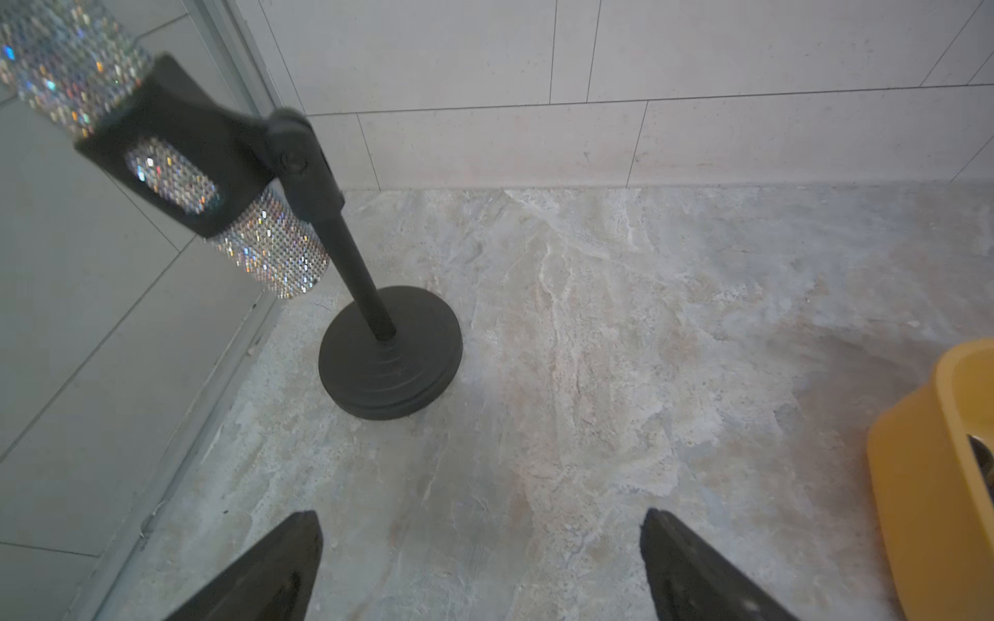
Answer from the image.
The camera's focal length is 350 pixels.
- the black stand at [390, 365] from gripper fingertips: 0.16 metres
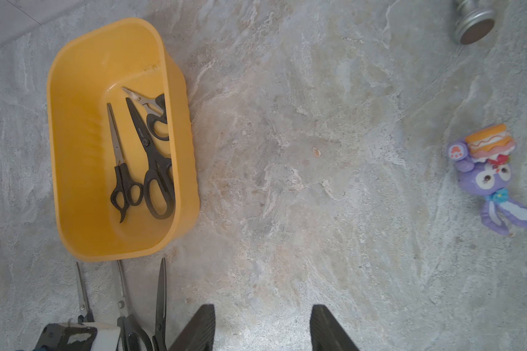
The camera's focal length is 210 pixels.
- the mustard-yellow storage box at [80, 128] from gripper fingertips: 0.34 metres
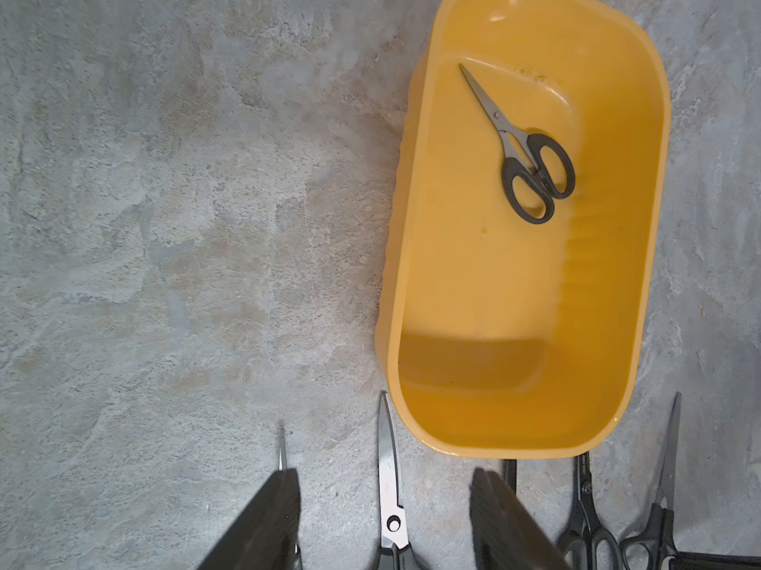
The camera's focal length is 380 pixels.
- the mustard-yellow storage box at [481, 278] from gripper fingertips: 0.19 metres
